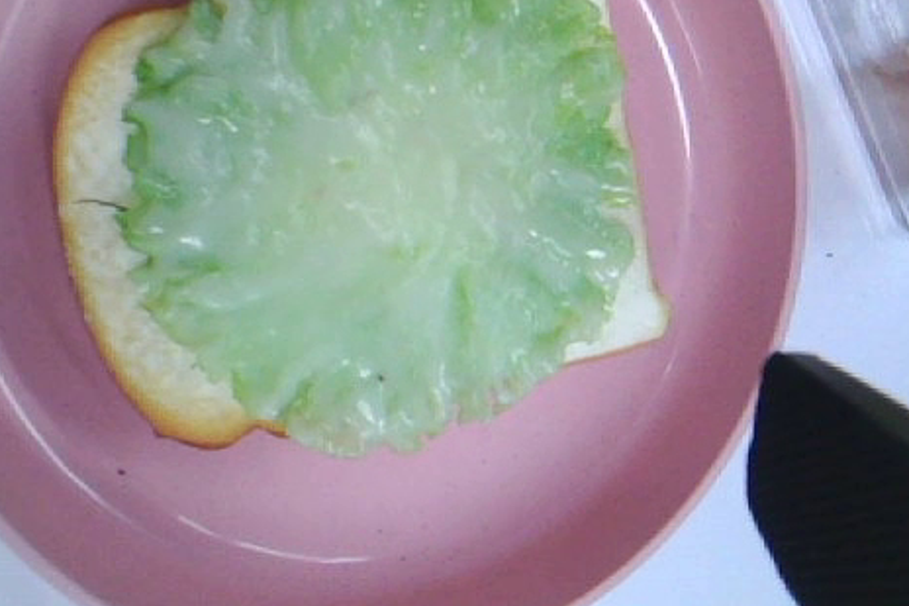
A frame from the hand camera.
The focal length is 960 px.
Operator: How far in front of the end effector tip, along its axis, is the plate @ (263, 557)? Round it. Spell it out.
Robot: Eight centimetres
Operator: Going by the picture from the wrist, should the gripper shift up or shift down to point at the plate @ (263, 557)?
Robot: Down
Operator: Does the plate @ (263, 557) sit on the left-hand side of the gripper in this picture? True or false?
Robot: True
